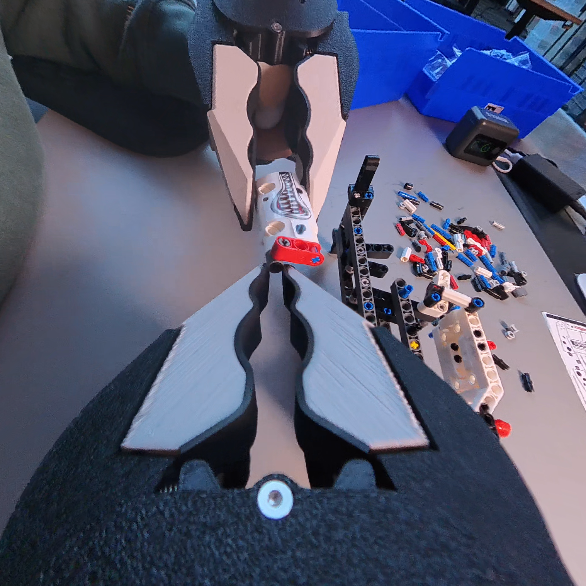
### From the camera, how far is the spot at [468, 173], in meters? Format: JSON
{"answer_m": 0.485}

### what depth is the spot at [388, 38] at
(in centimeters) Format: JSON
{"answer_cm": 38.5}

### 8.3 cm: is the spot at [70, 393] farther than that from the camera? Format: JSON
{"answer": true}

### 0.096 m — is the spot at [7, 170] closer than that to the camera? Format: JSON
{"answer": false}

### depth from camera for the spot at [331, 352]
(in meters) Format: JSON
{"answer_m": 0.087}

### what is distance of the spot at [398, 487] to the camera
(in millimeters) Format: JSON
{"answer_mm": 57}

